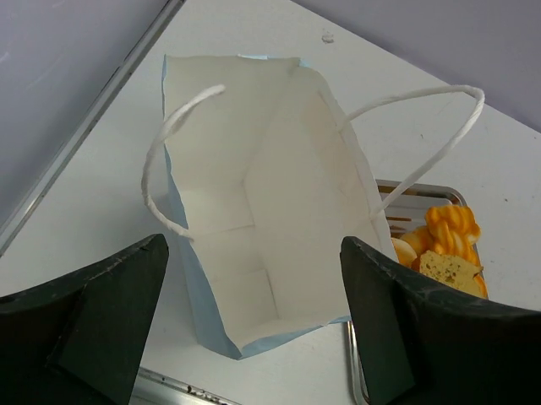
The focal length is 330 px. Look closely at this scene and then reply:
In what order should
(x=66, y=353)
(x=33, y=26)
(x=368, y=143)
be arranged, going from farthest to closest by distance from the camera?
(x=368, y=143) > (x=33, y=26) > (x=66, y=353)

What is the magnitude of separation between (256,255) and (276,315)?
0.284ft

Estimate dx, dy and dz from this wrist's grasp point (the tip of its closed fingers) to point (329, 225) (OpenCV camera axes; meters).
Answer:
(0.058, 0.000, 0.121)

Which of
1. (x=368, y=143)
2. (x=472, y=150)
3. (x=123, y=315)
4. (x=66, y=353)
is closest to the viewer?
(x=66, y=353)

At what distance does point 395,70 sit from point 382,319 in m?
0.695

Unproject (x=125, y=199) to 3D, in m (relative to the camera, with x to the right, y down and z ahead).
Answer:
(-0.190, -0.008, 0.455)

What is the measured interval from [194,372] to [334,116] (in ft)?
1.144

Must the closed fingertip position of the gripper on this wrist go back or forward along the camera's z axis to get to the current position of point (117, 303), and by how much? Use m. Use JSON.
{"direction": "back", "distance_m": 0.051}

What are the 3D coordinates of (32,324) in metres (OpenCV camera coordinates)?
(-0.044, 0.023, 0.062)

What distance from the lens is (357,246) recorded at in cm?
12.6

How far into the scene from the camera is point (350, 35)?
67.4 centimetres

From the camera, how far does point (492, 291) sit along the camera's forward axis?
0.559 metres

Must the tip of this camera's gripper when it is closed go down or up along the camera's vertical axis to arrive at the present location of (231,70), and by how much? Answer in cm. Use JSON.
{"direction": "up", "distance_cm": 12.2}

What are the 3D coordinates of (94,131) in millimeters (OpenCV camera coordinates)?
(-245, -107, 475)

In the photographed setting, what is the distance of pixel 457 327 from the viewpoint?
6.1cm

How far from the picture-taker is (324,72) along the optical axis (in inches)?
24.55

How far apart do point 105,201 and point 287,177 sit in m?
0.273

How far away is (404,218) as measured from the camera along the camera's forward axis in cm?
56.0

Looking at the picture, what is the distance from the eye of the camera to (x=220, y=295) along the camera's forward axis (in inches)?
17.26

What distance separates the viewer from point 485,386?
58 mm

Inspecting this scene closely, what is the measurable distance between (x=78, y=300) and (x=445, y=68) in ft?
2.639

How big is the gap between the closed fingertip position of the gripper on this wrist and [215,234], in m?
0.317

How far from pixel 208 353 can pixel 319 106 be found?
1.091ft

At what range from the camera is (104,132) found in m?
0.478

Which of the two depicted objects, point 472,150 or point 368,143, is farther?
point 472,150

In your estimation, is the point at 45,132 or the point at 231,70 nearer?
the point at 231,70

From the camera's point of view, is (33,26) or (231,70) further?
(33,26)
